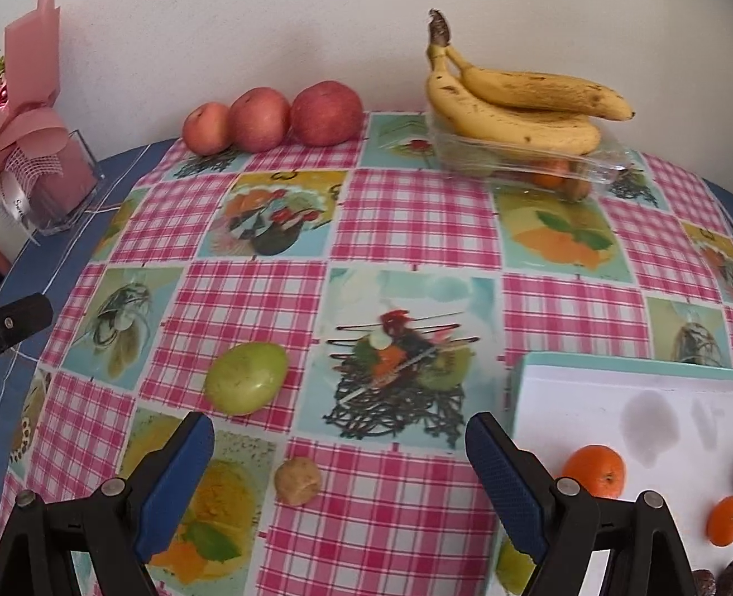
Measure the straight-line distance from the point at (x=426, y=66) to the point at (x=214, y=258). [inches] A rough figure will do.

12

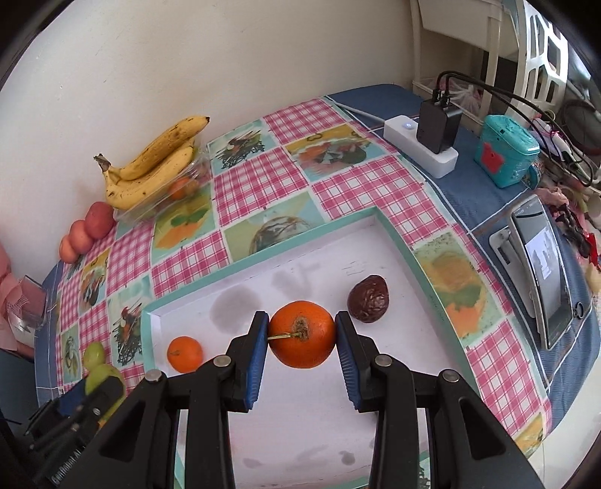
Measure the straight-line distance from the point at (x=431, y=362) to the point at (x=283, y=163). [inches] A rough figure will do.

12

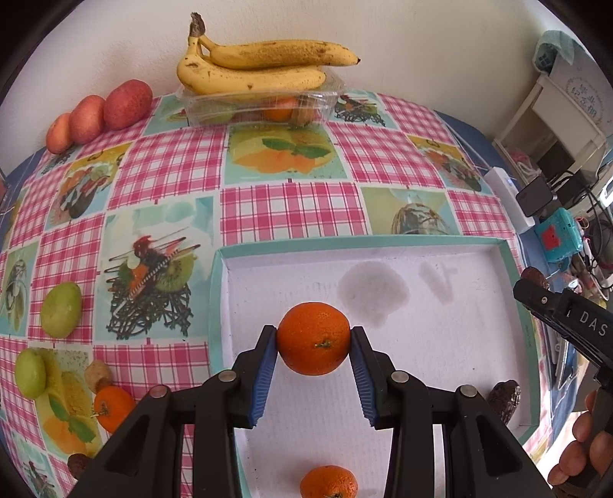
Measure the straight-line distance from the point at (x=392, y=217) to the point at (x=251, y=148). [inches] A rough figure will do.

6

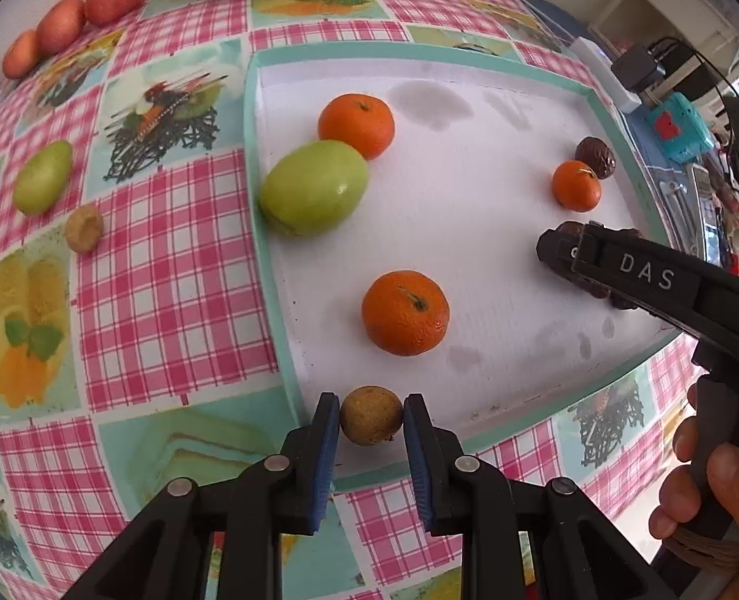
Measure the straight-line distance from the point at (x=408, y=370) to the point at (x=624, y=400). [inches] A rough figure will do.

7

